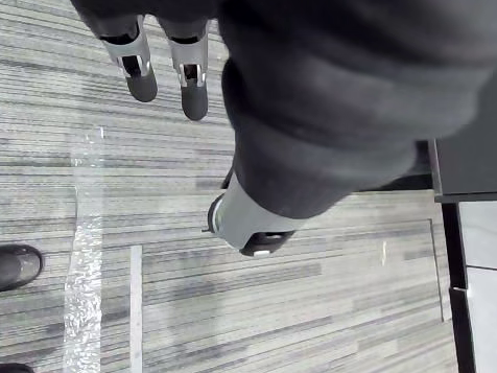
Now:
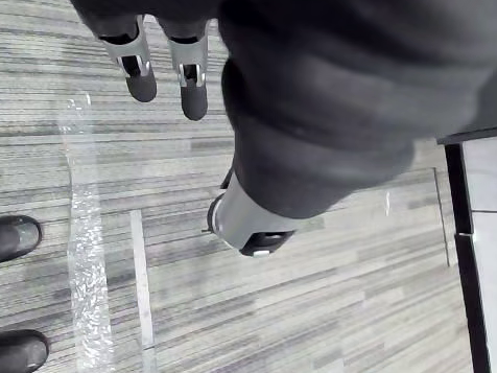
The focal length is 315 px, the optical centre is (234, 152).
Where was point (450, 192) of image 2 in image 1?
[445, 245]
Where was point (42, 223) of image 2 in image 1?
[44, 253]
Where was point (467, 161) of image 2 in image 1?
[463, 218]
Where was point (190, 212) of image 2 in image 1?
[190, 250]
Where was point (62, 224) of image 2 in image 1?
[63, 256]
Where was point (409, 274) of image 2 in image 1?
[404, 326]
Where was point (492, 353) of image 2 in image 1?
out of view
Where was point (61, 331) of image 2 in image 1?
[50, 367]
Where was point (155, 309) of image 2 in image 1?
[146, 350]
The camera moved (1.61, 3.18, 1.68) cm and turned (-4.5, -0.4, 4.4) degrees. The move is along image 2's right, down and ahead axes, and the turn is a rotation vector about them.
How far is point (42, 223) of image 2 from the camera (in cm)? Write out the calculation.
In image 1: (44, 253)
Lens distortion: small
With the camera's turn undone = (44, 253) rotated by (4.5, 0.4, -4.4) degrees = (58, 240)
Disparity in y = 240 - 223 = 17 px
Pixels from centre = 240 - 152 = 88 px
Depth = (focal length * move down - pixels from centre * move ahead) / disparity = (315 * 3.18 - 88 * 1.68) / 17 = (1001.7 - 147.84) / 17 = 853.86 / 17 = 50.2 cm
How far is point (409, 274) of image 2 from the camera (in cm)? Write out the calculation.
In image 1: (404, 326)
Lens distortion: small
With the camera's turn undone = (404, 326) rotated by (4.5, 0.4, -4.4) degrees = (412, 283)
Disparity in y = 283 - 274 = 9 px, too small to triangulate
Depth by eye ~ 89.7 cm
